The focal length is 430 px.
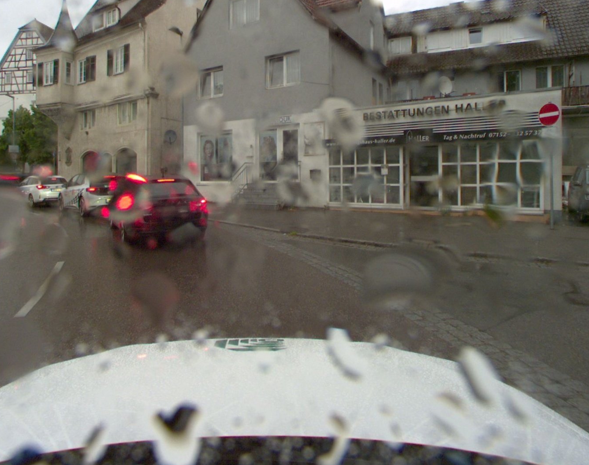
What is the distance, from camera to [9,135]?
38101 millimetres

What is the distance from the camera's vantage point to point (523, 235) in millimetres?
10414

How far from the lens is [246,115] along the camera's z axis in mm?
17878

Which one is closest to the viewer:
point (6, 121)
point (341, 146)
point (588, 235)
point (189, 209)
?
point (189, 209)

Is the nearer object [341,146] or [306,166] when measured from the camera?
[341,146]

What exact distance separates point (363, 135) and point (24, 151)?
38381 mm

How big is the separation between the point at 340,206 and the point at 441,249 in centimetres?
744

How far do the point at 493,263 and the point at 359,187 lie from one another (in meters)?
9.95

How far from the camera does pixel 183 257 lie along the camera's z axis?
8337mm

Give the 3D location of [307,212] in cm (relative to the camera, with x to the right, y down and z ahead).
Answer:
(43, -84, 1696)

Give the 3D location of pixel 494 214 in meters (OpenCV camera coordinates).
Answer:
(5.79, -0.59, 13.46)

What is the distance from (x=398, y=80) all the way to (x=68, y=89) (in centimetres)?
1971

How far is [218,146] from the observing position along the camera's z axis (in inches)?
753

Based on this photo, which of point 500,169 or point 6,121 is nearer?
point 500,169

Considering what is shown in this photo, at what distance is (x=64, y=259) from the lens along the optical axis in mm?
7464

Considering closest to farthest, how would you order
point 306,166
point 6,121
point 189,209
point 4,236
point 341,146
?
1. point 189,209
2. point 4,236
3. point 341,146
4. point 306,166
5. point 6,121

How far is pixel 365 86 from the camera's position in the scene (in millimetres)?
20003

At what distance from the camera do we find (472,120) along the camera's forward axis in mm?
13894

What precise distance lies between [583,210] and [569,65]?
1147cm

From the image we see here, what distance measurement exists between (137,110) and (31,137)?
61.5 feet

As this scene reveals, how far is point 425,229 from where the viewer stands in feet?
36.0

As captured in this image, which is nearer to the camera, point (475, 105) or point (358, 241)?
point (358, 241)

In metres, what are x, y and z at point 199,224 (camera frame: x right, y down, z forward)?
(-1.98, -0.16, 8.66)
